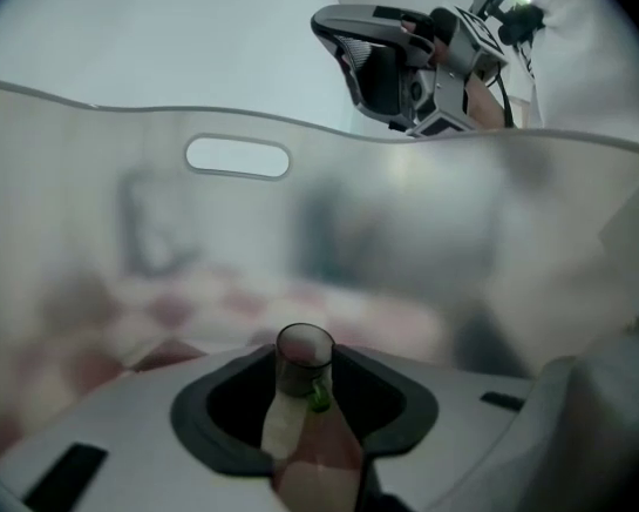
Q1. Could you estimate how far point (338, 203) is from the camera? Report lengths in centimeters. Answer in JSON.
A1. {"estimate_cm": 16.2}

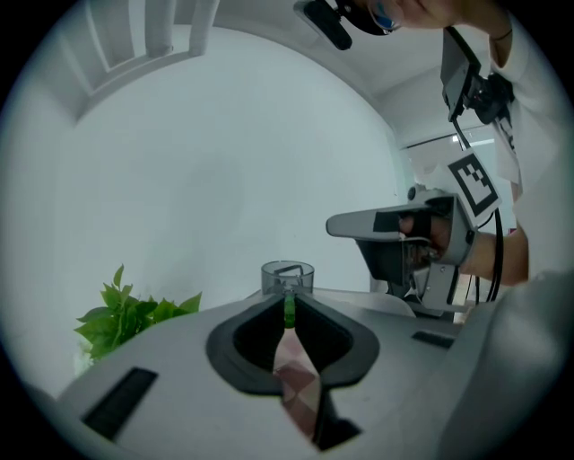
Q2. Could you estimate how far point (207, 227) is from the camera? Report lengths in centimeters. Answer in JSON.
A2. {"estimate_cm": 37.8}

